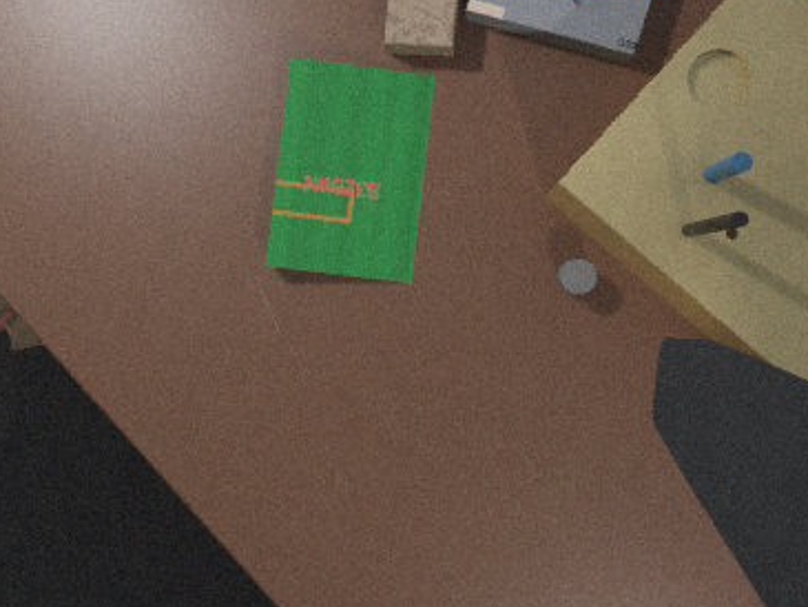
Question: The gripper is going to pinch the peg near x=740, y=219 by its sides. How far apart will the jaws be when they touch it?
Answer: 5mm.

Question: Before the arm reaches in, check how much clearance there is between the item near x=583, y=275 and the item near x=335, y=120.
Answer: 68mm.

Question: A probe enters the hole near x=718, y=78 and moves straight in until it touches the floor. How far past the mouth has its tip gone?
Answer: 4mm.

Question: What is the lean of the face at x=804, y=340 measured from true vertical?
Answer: 90°.

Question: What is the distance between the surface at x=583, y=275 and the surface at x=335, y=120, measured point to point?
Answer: 138mm.

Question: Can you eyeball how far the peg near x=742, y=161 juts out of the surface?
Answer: 35mm.

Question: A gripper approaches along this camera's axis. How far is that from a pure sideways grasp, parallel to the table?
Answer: 86°.

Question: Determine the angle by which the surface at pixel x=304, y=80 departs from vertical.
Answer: 79°.

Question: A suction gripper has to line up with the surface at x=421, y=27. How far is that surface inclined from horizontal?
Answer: 0°.

